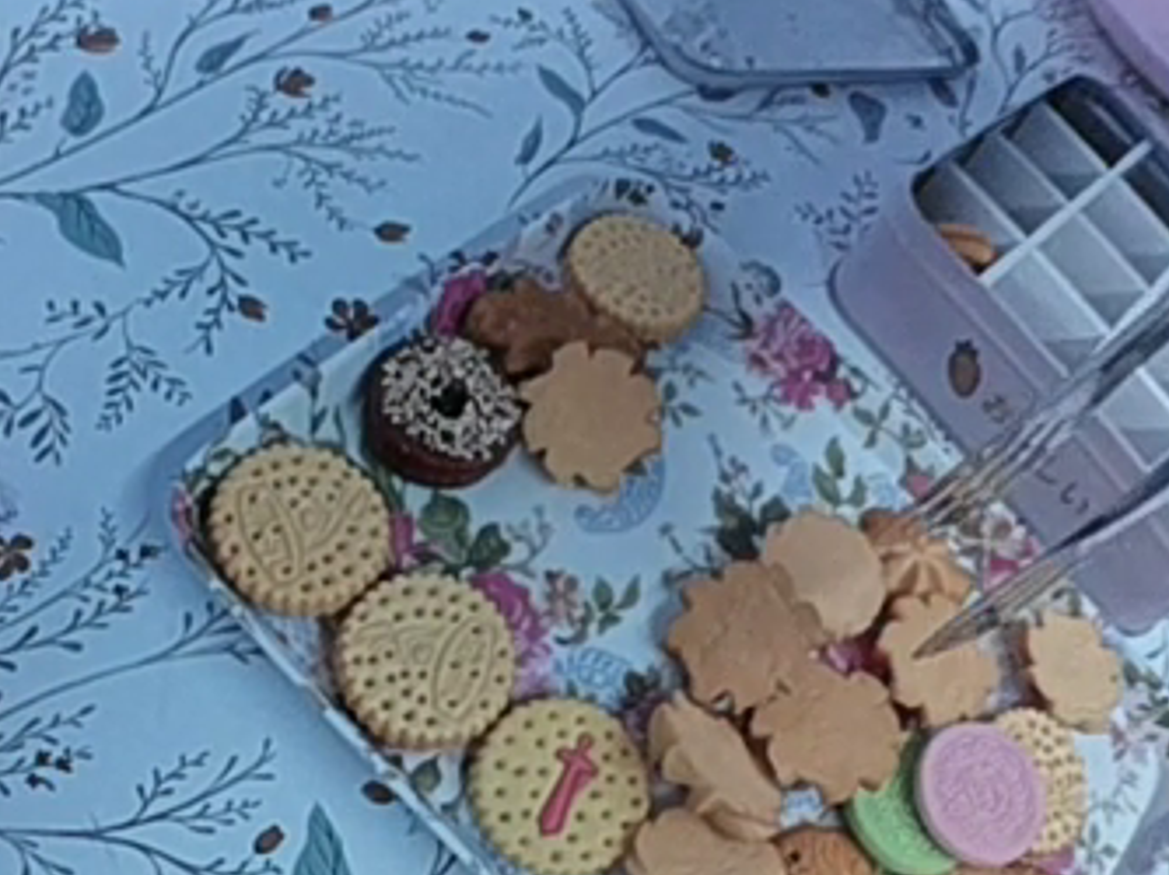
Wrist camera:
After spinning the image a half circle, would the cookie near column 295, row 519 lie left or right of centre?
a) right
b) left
a
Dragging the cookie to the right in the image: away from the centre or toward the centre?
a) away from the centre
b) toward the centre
b
